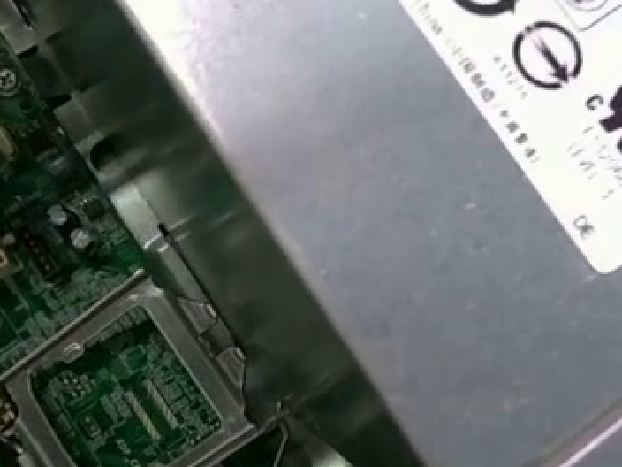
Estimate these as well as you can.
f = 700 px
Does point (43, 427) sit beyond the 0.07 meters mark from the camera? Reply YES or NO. YES
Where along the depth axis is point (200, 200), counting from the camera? 8.4 centimeters
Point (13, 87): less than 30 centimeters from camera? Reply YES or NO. YES
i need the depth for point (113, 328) 18.5 centimeters
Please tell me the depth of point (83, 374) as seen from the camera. 18.2 centimeters
